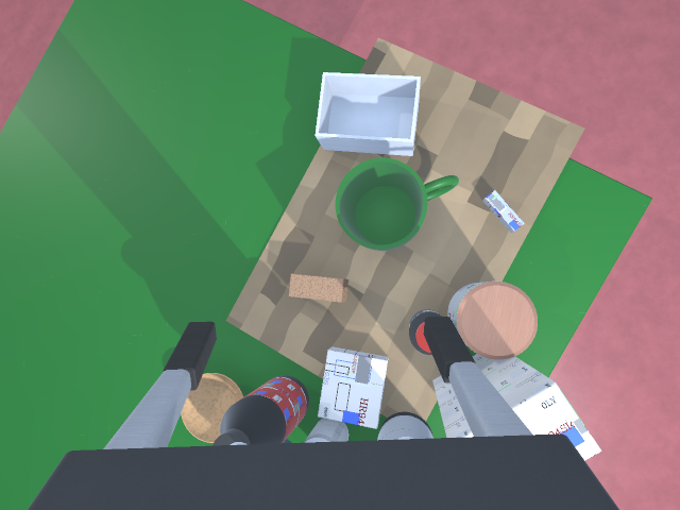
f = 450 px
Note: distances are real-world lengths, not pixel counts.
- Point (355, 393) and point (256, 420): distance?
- 13.6 centimeters
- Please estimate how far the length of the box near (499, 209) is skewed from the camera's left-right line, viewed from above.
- 52 degrees
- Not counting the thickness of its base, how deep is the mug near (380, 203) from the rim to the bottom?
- 8.0 centimeters
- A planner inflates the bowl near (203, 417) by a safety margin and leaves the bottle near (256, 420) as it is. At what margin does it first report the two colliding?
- 1.2 centimeters
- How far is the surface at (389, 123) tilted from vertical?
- 90 degrees
